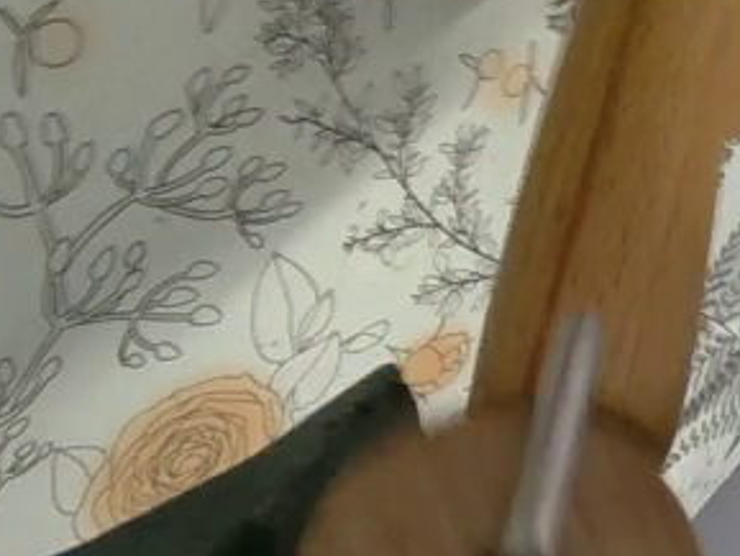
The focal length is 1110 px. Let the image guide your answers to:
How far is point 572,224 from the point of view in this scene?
130 mm

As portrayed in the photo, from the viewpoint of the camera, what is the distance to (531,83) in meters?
0.215

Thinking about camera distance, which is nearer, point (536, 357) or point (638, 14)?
point (536, 357)

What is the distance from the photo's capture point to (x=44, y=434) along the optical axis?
0.629 feet

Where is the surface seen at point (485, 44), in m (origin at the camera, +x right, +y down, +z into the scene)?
(0.021, -0.043, 0.201)

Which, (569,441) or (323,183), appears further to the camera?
(323,183)

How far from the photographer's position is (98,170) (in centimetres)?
17.0

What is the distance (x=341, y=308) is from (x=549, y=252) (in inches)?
3.70

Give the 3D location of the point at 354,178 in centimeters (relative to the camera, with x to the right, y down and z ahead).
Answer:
(-0.2, -1.8, 20.1)

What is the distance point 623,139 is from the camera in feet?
0.457

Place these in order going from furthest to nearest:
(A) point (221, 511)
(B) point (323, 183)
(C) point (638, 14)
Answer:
(B) point (323, 183) > (C) point (638, 14) > (A) point (221, 511)

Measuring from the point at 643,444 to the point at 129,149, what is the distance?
0.091m

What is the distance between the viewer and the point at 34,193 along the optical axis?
16.6 centimetres

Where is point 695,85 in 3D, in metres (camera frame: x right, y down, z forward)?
(0.045, -0.027, 0.149)

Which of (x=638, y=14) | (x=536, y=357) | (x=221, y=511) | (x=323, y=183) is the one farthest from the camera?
(x=323, y=183)

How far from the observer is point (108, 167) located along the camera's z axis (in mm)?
171

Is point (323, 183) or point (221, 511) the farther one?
point (323, 183)

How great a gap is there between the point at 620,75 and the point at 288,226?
7.1 centimetres

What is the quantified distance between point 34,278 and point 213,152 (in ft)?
0.102

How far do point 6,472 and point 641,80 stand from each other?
0.118 meters

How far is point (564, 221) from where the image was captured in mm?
131

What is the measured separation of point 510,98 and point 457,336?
0.191 feet

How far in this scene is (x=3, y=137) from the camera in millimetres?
158
